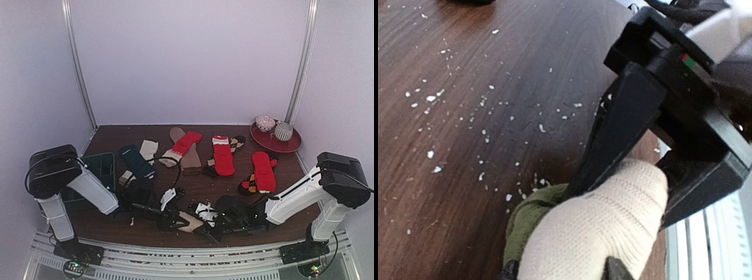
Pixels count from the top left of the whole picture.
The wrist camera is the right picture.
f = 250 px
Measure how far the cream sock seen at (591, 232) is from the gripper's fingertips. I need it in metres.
0.025m
